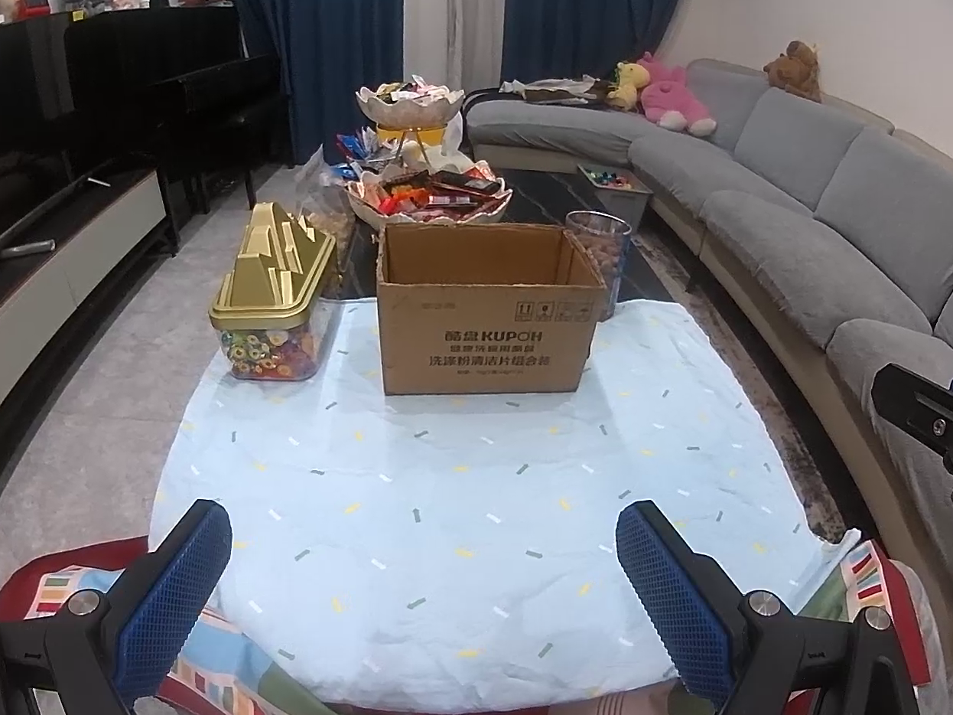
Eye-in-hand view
<question>Relative to the gold lid, is steering to the left a move away from or toward it?
Options: toward | away from</question>
<answer>toward</answer>
<question>Between saying the gold lid is on the photo's right and saying it is on the photo's left, which is accurate, the first or the second?
Options: the first | the second</question>
<answer>the second</answer>
